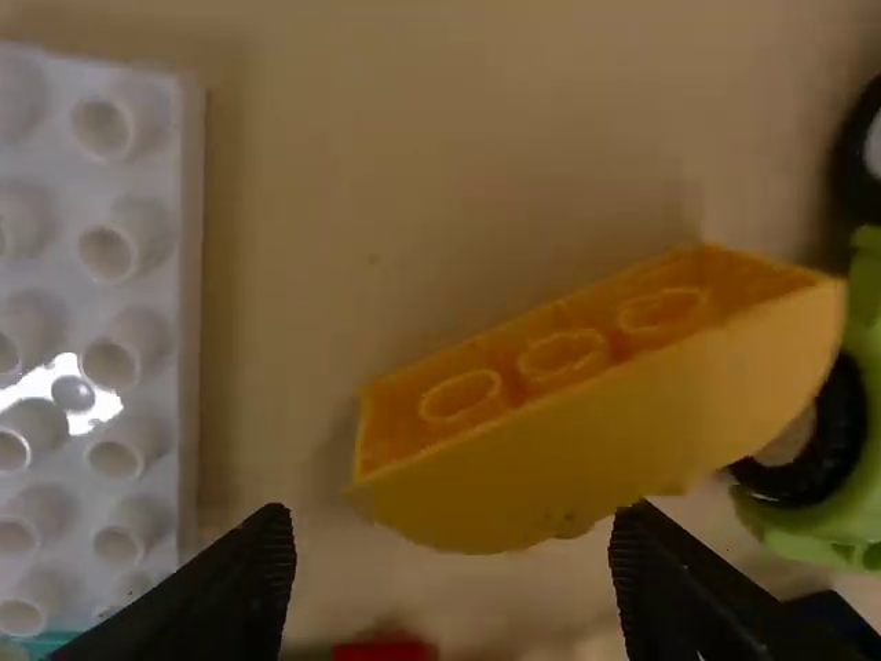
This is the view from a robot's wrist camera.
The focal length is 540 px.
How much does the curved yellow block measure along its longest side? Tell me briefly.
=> Along its longest axis, the curved yellow block measures 2.7 in.
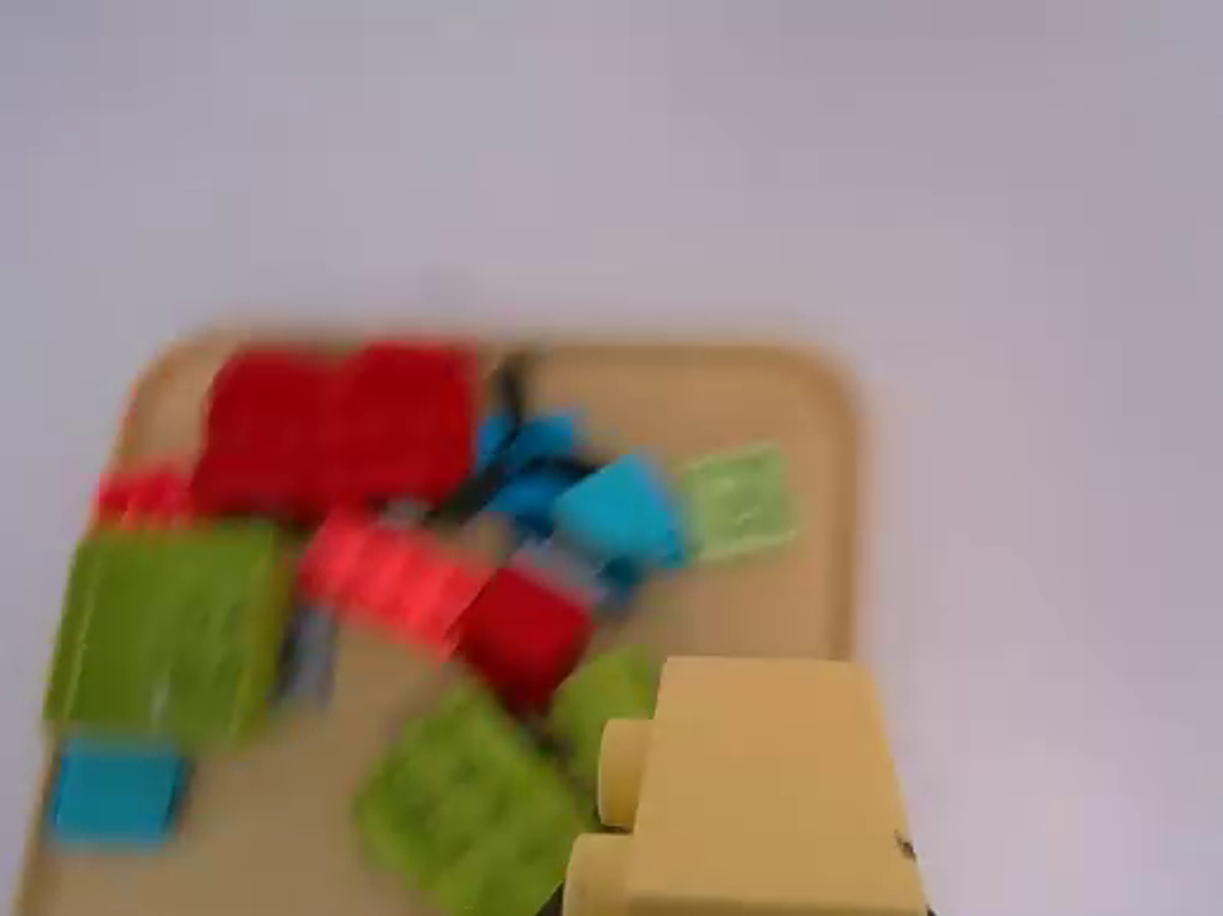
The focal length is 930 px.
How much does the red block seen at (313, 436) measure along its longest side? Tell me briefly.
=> Along its longest axis, the red block seen at (313, 436) measures 3.7 in.
